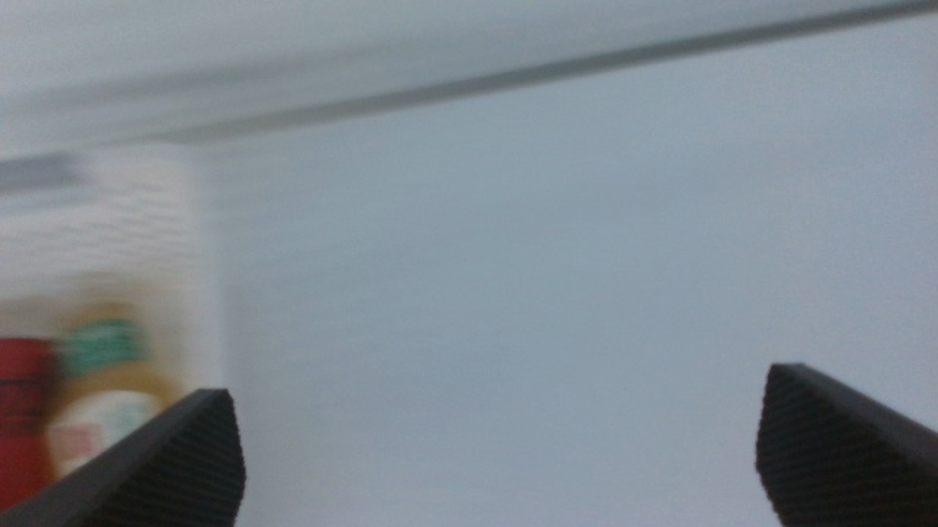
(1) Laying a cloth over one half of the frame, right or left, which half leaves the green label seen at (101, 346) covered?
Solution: left
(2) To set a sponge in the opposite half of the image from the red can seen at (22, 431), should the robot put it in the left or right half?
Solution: right
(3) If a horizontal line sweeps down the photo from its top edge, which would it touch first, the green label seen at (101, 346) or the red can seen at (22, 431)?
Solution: the green label
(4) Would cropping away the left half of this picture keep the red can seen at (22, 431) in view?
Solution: no
